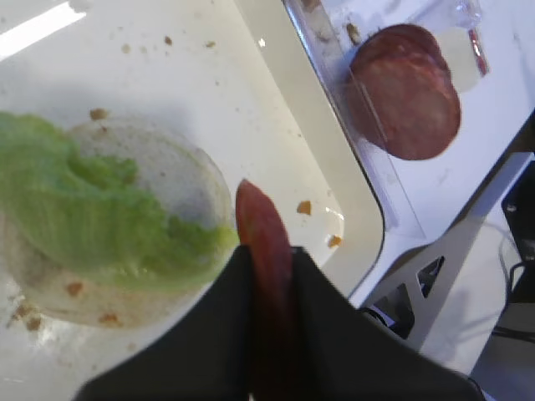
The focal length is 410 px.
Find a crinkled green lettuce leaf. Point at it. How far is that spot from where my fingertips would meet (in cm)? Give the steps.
Where the fingertips would meet: at (272, 275), depth ≈ 12.1 cm
Crinkled green lettuce leaf: at (77, 206), depth ≈ 14.1 cm
Ahead = object depth - fingertip depth = 14.1 - 12.1 = 2.0 cm
Right of the fingertips ≈ -6.7 cm
Down from the fingertips ≈ -1.9 cm
Distance = sqrt(ahead^2 + right^2 + down^2) = sqrt(2.0^2 + (-6.7)^2 + (-1.9)^2) = 7.2 cm
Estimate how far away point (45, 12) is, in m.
0.16
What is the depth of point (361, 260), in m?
0.25
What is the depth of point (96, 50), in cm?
17.4
